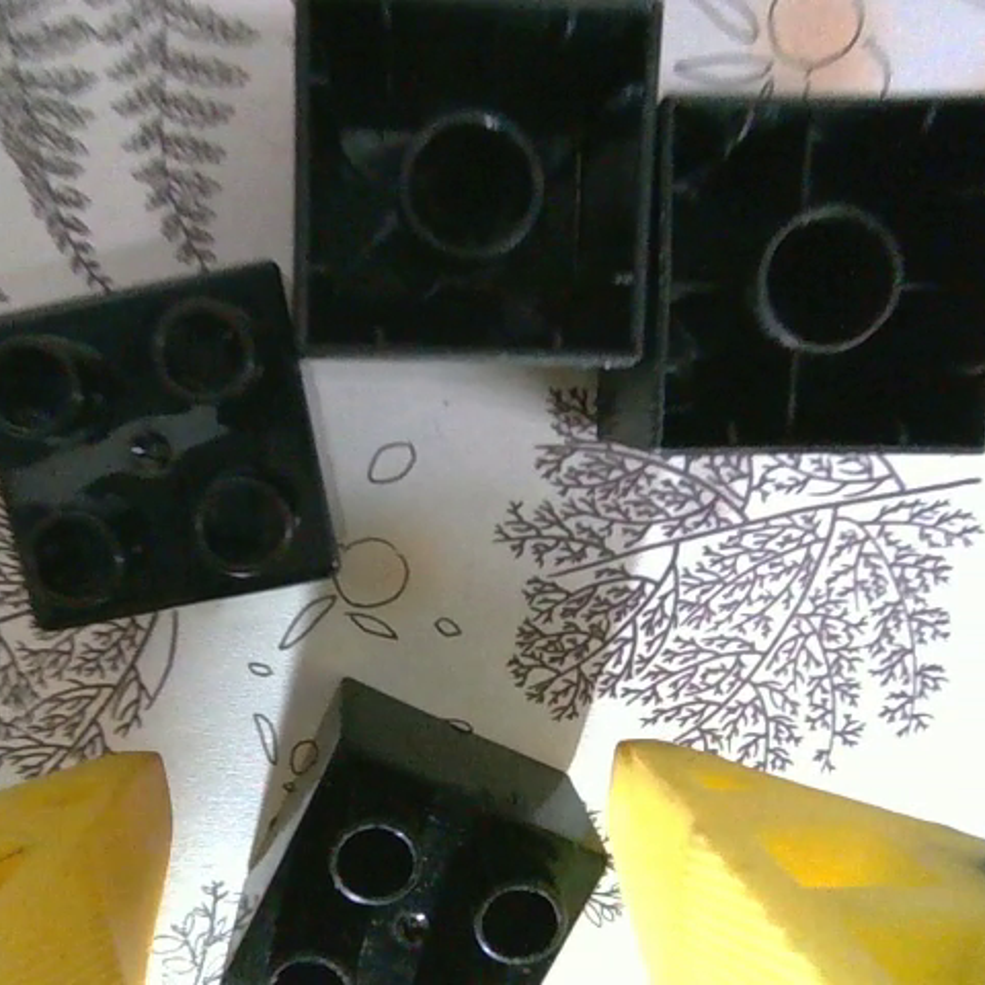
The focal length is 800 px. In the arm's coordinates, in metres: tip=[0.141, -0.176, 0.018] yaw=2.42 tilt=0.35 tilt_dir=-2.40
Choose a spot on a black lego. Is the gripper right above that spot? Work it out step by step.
Black lego: pixel (146, 409)
Where the gripper would land: (389, 786)
Gap right in the picture ~ -0.022 m
Gap up in the picture ~ 0.045 m
Picture right, in the arm's axes = (cos(yaw), sin(yaw)) = (cos(2.42), sin(2.42)) = (-0.751, 0.661)
Picture up, in the arm's axes = (-sin(yaw), cos(yaw)) = (-0.661, -0.751)
Move = gap right * picture right + gap up * picture up = -0.022 * (-0.751, 0.661) + 0.045 * (-0.661, -0.751) = (-0.013, -0.048) m
Goal = tip + move = (0.141, -0.176) + (-0.013, -0.048) = (0.128, -0.224) m
Length of the move = sqrt((-0.013)**2 + (-0.048)**2) = 0.050 m
Lined up (within 0.02 m)? 0.050 >= 0.02, so no
